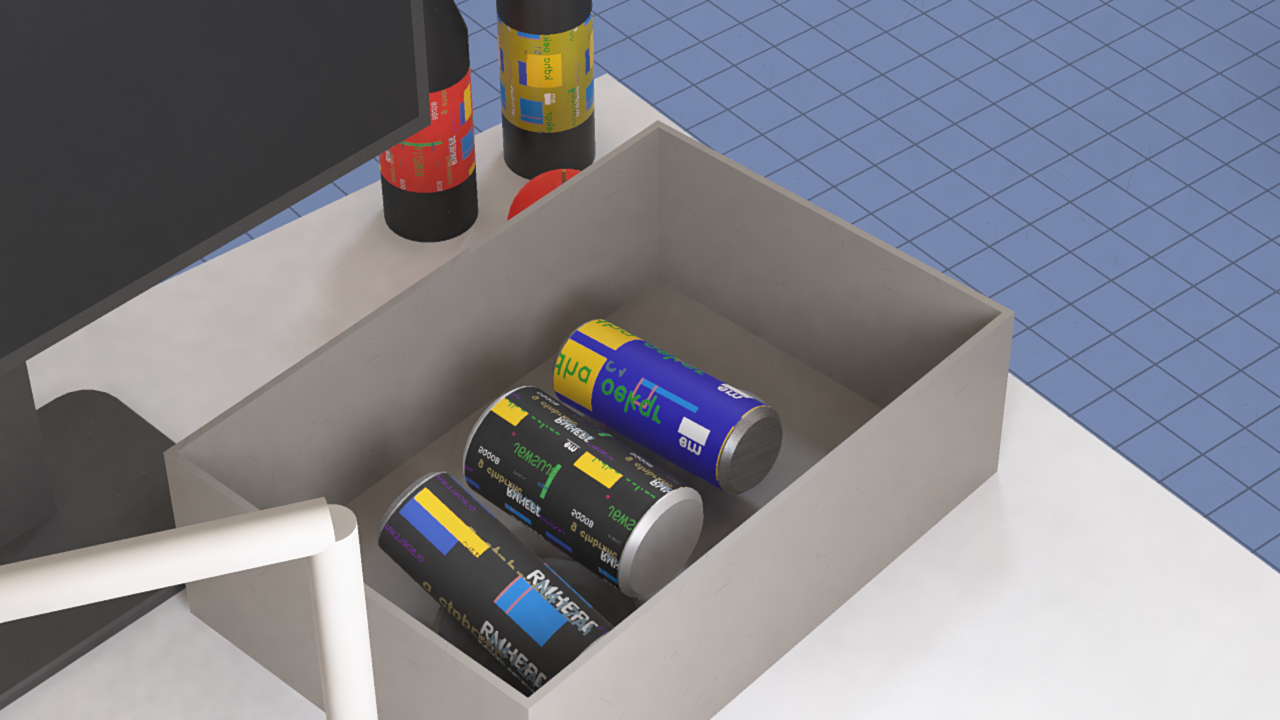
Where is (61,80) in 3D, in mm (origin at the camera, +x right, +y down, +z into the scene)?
(-288, -139, 1375)

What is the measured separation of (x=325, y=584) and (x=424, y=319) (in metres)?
0.434

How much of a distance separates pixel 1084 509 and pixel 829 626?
17.2cm

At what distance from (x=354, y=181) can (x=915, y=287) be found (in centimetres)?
130.4

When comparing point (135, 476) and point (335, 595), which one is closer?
point (335, 595)

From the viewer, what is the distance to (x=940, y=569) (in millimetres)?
1518

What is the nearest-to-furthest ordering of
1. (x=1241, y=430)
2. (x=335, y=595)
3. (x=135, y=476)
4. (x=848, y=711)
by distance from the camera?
(x=335, y=595) → (x=848, y=711) → (x=135, y=476) → (x=1241, y=430)

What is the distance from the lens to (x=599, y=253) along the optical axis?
5.365 feet

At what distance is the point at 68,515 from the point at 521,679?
0.970 ft

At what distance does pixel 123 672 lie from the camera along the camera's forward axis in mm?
1466

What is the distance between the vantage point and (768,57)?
2.909 meters

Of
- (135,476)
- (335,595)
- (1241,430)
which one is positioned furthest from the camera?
(1241,430)

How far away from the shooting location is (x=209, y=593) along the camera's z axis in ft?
4.816

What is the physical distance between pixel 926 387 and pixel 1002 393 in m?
0.092

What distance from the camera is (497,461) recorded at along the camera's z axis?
4.818ft

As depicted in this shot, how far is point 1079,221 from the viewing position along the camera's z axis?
106.33 inches

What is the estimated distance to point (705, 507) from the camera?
5.090ft

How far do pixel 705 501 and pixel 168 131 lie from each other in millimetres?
363

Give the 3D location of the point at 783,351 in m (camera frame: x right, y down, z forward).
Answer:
(0.086, -0.005, 1.649)

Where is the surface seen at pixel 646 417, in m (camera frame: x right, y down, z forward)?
(0.004, 0.032, 1.527)

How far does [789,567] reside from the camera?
56.23 inches

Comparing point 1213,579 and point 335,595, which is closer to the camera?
point 335,595
